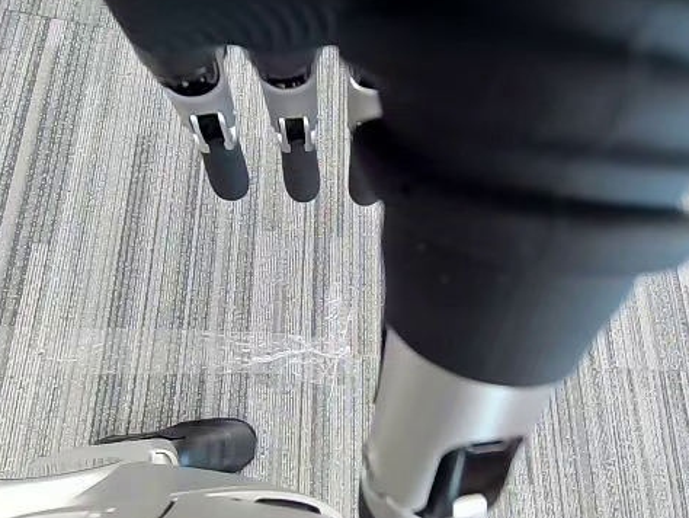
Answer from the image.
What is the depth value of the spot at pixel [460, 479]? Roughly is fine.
7 centimeters
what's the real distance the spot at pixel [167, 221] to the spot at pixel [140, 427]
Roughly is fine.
27 centimeters
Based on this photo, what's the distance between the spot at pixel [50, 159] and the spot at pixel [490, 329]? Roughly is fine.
70 centimeters
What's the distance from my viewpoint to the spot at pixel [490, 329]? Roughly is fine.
5 centimeters
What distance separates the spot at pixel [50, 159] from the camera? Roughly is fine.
60 centimeters
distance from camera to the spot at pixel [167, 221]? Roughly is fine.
61 centimeters
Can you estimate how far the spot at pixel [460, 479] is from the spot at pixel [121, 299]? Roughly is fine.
59 centimeters
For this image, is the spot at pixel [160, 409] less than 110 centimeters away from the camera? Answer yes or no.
yes
